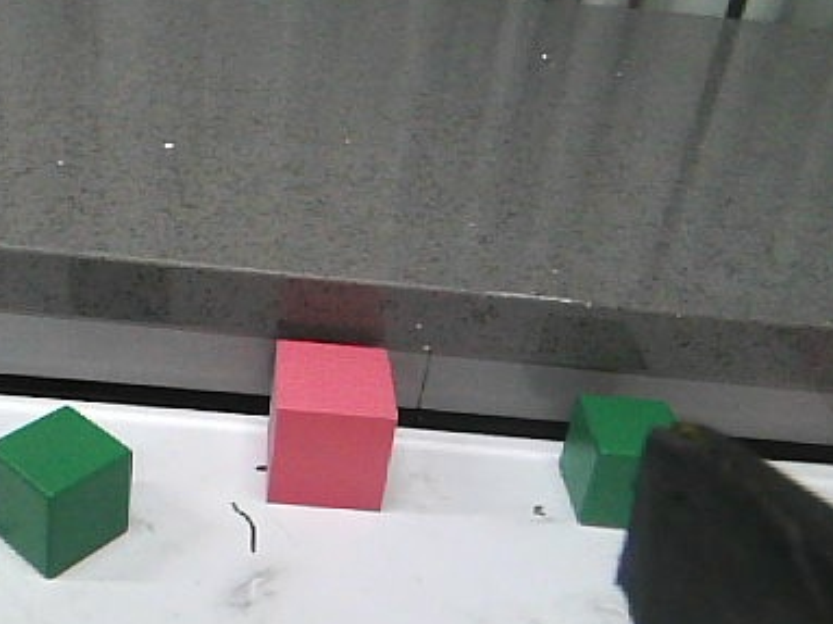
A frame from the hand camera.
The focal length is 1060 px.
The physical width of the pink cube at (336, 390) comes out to 6 centimetres.
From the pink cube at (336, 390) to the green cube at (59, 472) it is 14 centimetres.
